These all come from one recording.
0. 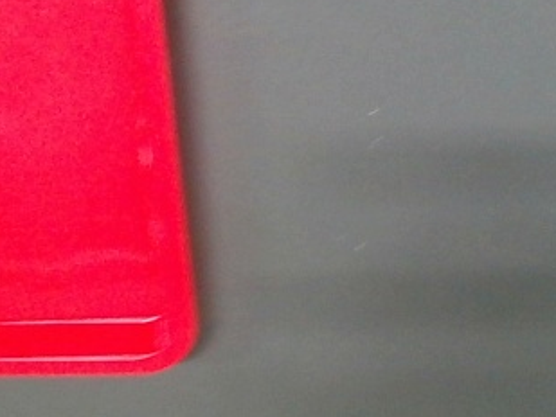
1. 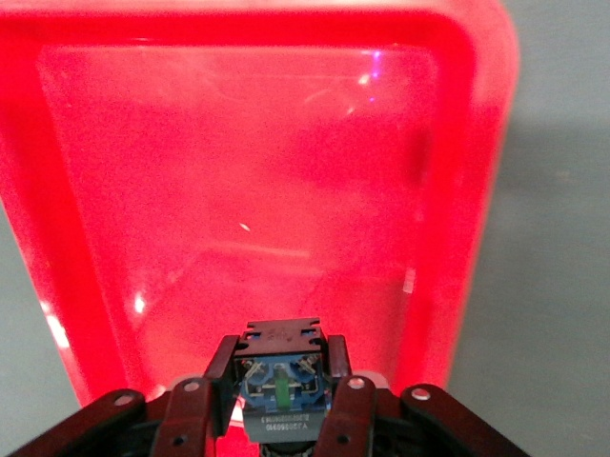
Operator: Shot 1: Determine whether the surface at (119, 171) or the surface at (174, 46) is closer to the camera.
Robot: surface at (174, 46)
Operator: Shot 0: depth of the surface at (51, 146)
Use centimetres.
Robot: 43.0
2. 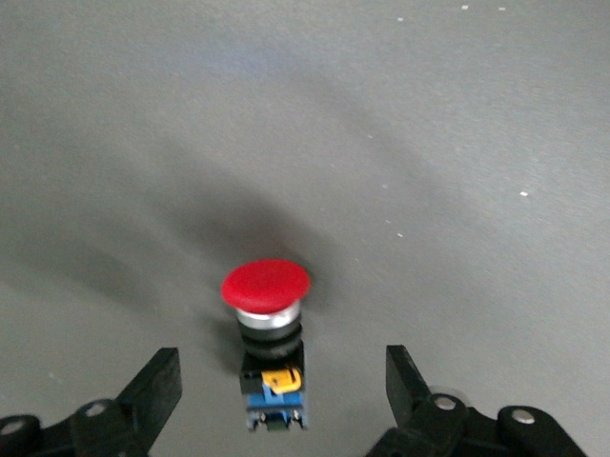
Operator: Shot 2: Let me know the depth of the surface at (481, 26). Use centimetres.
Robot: 14.5
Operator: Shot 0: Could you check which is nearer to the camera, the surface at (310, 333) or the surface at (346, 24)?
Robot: surface at (346, 24)
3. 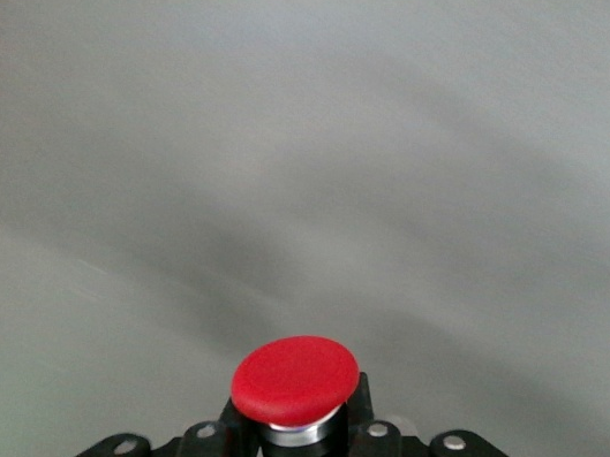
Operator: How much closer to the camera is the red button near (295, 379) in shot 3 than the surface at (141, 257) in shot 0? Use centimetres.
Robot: 32.4
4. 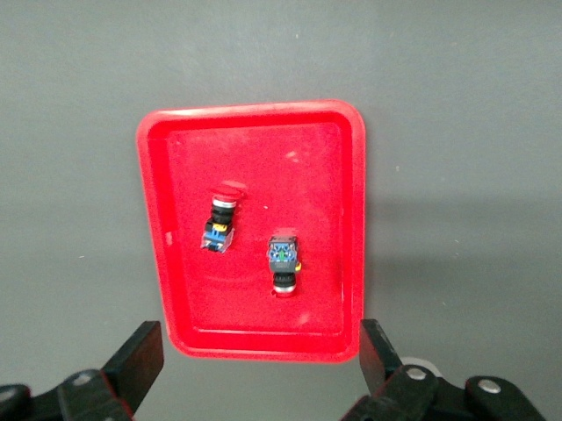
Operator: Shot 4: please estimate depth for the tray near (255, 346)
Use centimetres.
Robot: 47.5
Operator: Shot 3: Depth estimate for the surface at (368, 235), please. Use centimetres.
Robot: 21.5
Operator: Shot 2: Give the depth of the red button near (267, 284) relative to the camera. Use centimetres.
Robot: 15.7
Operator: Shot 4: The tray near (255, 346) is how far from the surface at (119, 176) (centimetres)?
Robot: 29.5
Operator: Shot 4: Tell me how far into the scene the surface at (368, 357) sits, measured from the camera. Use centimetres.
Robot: 13.4
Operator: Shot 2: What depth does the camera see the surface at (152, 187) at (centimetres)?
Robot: 16.8
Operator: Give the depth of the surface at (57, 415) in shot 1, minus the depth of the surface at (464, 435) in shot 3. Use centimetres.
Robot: 25.4
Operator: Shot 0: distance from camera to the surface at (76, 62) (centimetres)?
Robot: 41.1
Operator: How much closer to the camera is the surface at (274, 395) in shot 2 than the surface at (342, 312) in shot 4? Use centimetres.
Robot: 29.1
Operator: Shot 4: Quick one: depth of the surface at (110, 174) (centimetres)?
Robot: 44.8
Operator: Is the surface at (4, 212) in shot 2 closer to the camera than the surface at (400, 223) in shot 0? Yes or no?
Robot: Yes
